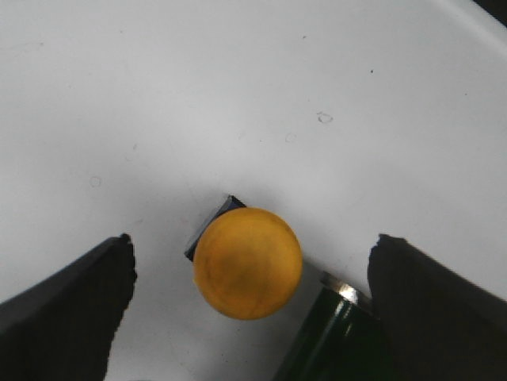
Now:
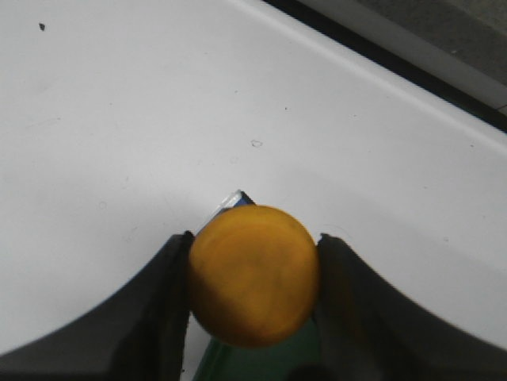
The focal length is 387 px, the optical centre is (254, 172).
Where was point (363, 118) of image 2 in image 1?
[476, 99]
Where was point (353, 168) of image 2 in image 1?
[454, 169]
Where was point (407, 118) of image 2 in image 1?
out of view
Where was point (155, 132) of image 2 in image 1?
[182, 84]
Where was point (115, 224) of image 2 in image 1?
[111, 211]
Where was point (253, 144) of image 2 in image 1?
[320, 119]
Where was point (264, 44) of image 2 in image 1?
out of view
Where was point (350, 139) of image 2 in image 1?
[455, 127]
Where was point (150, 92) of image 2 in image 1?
[181, 21]
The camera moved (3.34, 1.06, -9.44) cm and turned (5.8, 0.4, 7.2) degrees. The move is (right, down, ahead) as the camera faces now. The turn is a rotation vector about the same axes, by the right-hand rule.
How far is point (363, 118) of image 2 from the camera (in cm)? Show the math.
Same point in image 1: (476, 99)
Lens distortion: small
Corrected for the turn = (476, 99) rotated by (-5.8, -0.4, -7.2) degrees = (460, 113)
Parallax in x = 460 - 363 = 97 px
Pixels from centre = 460 - 254 = 206 px
Depth = (focal length · move right - pixels from centre · move ahead) / parallax = (387 · 3.34 - 206 · (-9.44)) / 97 = (1292.58 - (-1944.64)) / 97 = 3237.22 / 97 = 33.4 cm
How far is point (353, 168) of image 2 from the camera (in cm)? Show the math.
Same point in image 1: (454, 169)
Lens distortion: small
Corrected for the turn = (454, 169) rotated by (-5.8, -0.4, -7.2) degrees = (451, 183)
Parallax in x = 451 - 353 = 98 px
Pixels from centre = 451 - 254 = 197 px
Depth = (focal length · move right - pixels from centre · move ahead) / parallax = (387 · 3.34 - 197 · (-9.44)) / 98 = (1292.58 - (-1859.68)) / 98 = 3152.26 / 98 = 32.2 cm
